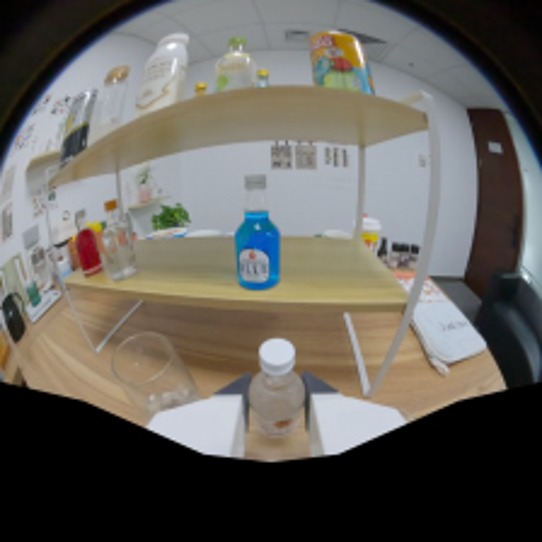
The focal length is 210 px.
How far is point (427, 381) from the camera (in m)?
0.226
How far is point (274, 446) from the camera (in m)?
0.178
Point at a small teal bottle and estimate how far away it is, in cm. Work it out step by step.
Location: (257, 240)
Opposite edges: (257, 175), (257, 289)
Apparent size = 289 - 175 = 114 px
True size ≈ 9.7 cm
Distance from the camera = focal length · true size / apparent size = 210 · 9.7 / 114 = 17.9 cm
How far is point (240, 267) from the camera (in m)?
0.184
